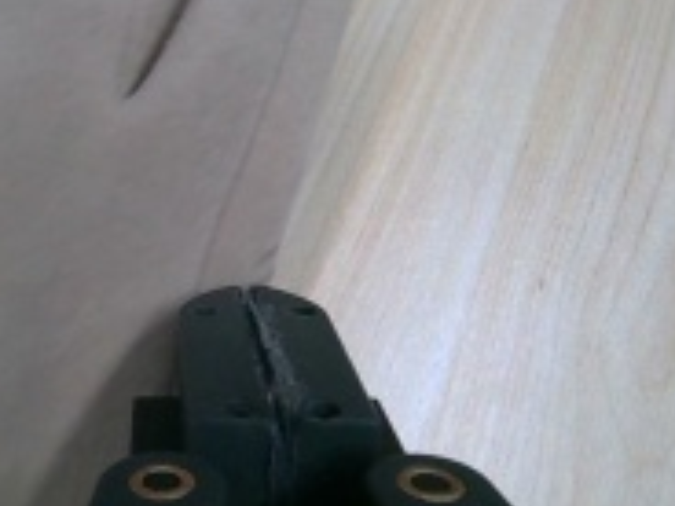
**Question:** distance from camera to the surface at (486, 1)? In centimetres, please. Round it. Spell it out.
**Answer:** eighteen centimetres

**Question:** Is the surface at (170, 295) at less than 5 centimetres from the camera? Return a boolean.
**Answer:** false

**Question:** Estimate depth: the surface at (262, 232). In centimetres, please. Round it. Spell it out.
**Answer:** thirteen centimetres

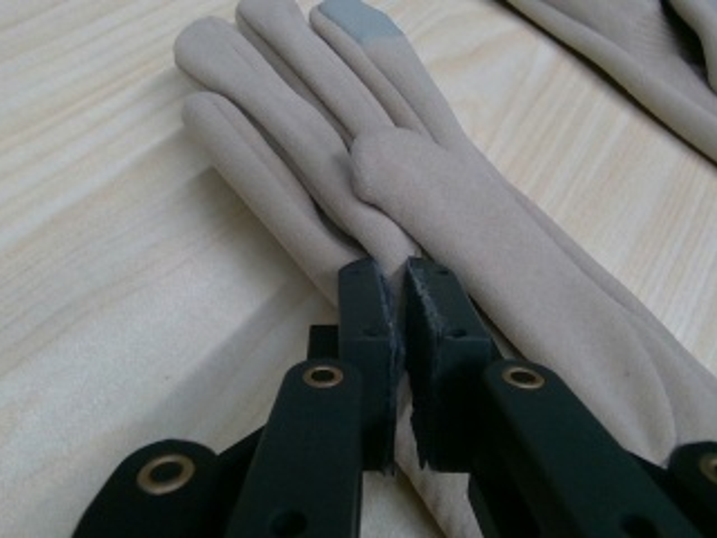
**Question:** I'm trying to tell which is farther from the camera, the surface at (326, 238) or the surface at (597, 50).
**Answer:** the surface at (597, 50)

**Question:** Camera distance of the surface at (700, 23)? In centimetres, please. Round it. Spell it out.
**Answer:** twenty centimetres

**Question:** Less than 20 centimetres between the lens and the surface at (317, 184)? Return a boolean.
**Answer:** true

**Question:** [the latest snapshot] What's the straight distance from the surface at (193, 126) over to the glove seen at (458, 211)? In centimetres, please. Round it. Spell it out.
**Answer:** seven centimetres

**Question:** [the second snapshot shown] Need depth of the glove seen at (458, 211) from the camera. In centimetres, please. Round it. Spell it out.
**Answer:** twelve centimetres

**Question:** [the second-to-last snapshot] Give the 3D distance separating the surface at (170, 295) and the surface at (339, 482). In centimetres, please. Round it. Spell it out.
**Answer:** four centimetres

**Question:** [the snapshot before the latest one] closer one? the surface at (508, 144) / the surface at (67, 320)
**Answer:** the surface at (67, 320)

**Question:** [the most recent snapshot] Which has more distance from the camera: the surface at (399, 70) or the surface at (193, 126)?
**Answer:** the surface at (399, 70)

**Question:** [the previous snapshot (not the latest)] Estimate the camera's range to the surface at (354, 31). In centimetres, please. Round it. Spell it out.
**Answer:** sixteen centimetres

